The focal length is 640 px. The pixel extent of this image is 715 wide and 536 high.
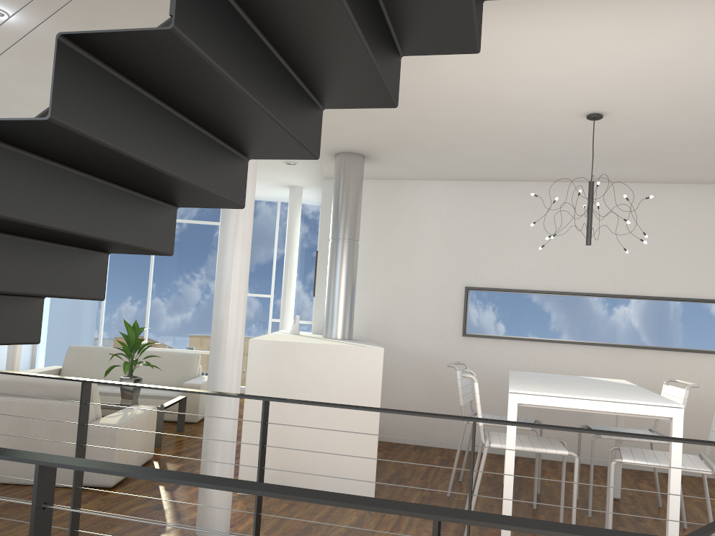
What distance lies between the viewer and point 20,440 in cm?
335

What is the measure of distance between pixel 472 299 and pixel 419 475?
1.67 meters

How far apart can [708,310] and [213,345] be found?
12.8ft

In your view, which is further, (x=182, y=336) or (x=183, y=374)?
(x=182, y=336)

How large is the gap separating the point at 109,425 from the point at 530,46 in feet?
9.17

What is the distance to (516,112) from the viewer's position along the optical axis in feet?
11.7

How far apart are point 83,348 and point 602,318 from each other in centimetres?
470

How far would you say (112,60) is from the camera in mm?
1345

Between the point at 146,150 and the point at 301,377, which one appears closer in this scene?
the point at 146,150

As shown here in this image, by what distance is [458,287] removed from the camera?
5.24 m

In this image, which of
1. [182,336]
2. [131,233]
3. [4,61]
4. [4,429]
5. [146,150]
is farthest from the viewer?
[182,336]

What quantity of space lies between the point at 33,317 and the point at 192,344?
19.0ft

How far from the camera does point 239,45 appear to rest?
145cm

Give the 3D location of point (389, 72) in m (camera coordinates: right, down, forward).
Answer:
(0.09, -0.57, 1.87)

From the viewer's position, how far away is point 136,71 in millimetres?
1401

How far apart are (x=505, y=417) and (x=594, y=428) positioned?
520mm

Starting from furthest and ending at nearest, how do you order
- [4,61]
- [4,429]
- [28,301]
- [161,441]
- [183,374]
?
1. [183,374]
2. [161,441]
3. [4,61]
4. [4,429]
5. [28,301]

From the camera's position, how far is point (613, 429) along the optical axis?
12.3 feet

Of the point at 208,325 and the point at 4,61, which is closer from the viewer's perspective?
the point at 4,61

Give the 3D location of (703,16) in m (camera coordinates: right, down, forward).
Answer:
(1.29, -0.93, 2.41)

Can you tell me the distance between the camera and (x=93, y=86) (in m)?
1.34

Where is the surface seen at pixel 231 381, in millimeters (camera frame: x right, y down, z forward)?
(-558, 501, 2802)

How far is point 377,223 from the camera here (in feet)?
17.9
